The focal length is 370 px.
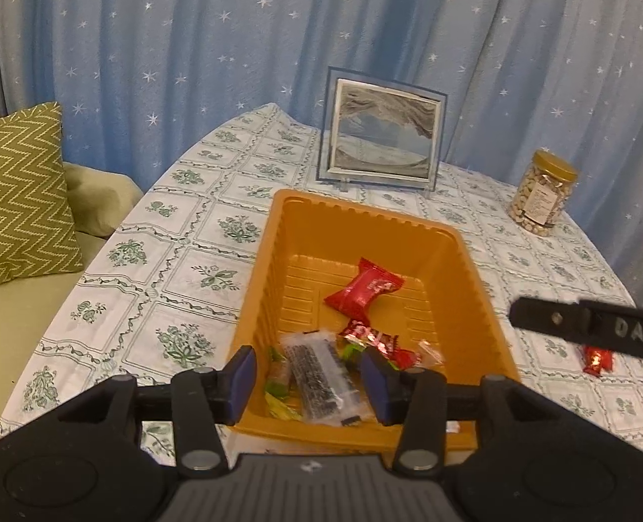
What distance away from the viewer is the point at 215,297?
1.092 ft

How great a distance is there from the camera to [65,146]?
85.8cm

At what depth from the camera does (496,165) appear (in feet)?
2.74

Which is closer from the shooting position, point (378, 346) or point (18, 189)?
point (378, 346)

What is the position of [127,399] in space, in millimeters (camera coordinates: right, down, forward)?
(-48, 34, 78)

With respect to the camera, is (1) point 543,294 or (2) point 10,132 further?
(2) point 10,132

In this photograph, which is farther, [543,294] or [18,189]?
[18,189]

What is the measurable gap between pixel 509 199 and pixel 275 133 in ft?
1.64

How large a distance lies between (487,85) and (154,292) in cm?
76.9

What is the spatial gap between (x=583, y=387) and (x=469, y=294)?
198mm

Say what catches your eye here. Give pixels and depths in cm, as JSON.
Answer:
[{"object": "zigzag cushion", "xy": [2, 198], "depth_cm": 55.8}, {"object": "orange tray", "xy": [360, 213], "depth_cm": 39.0}, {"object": "red snack packet", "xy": [363, 290], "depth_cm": 33.8}]

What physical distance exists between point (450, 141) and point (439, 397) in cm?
80.5

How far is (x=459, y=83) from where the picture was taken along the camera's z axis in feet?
2.26

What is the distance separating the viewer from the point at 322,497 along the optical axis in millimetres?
51

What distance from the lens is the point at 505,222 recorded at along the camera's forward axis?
1.983 ft

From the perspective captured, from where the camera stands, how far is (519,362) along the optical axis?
0.35 metres

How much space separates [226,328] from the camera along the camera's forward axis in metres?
0.31

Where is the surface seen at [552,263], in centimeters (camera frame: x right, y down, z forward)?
(38.5, 0.4, 53.1)
